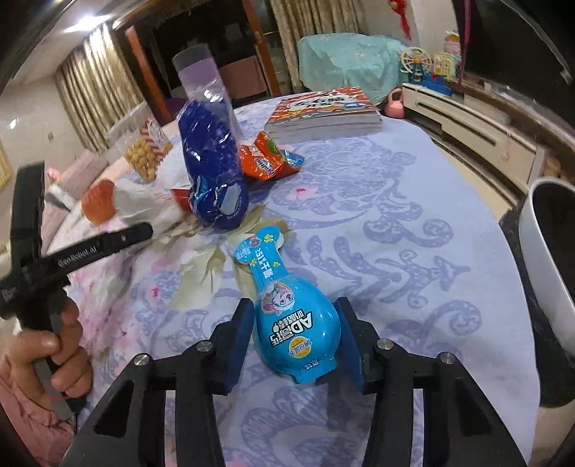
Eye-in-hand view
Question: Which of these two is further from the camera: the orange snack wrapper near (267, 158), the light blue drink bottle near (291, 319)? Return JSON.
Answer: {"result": "orange snack wrapper"}

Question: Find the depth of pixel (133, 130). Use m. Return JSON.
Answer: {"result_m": 0.272}

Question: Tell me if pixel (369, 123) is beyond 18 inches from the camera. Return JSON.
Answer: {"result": false}

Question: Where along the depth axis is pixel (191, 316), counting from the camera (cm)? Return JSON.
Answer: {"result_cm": 13.4}

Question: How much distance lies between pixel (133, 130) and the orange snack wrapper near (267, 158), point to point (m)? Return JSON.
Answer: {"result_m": 0.286}

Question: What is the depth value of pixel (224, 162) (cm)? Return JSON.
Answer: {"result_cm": 15.2}

